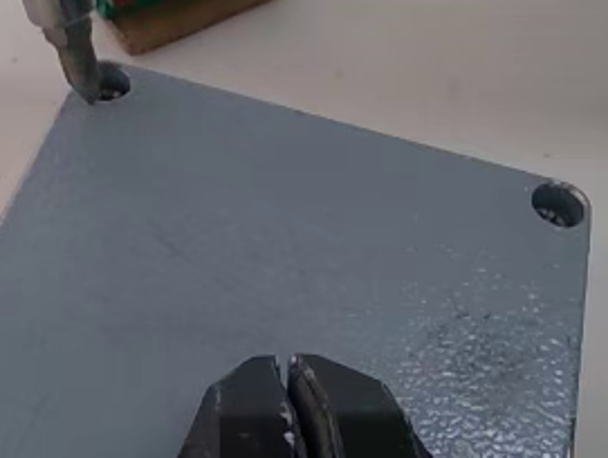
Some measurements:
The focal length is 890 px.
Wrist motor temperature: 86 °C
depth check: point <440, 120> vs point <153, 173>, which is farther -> point <440, 120>
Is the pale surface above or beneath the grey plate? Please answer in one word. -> Beneath
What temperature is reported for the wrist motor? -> 86 °C
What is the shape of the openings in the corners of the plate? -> Round
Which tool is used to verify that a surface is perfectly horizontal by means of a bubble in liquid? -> A spirit level
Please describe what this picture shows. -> A flat grey plate with holes in its corners lies on a pale surface, with a pointed metallic tool at one hole and dark gripper fingers at the bottom edge.
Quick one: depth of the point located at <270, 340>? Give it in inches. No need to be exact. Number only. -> 4
